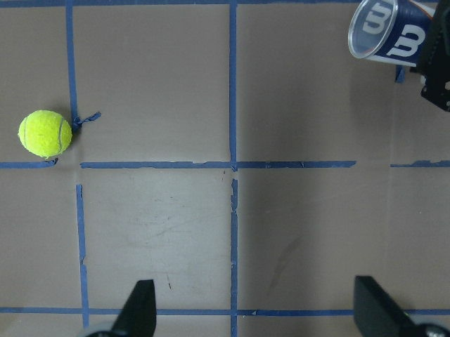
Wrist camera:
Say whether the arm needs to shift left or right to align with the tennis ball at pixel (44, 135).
left
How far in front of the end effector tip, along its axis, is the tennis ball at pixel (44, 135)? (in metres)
0.290 m
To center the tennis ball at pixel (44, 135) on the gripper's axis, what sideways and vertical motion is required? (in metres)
0.262 m left; 0.072 m up
